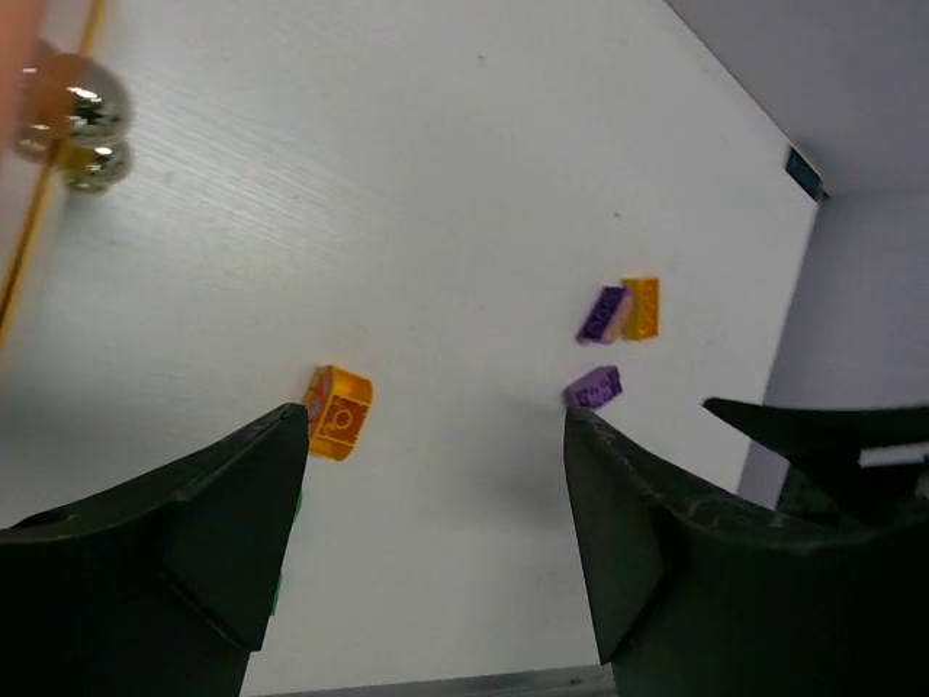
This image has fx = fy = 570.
What's the distance from the claw tips to the purple lego at <588, 392> (inches)? No need to be exact. Tell me briefly. 17 inches from the fingertips.
Looking at the image, how far left or right of the fingertips is the orange lego at <340, 395> (inches)? No need to be exact. Tell me briefly. 3 inches to the left, more or less.
What's the approach distance from the fingertips to the orange lego at <340, 395> (inches)? No need to be exact. Tell me briefly. Roughly 6 inches ahead of the tips.
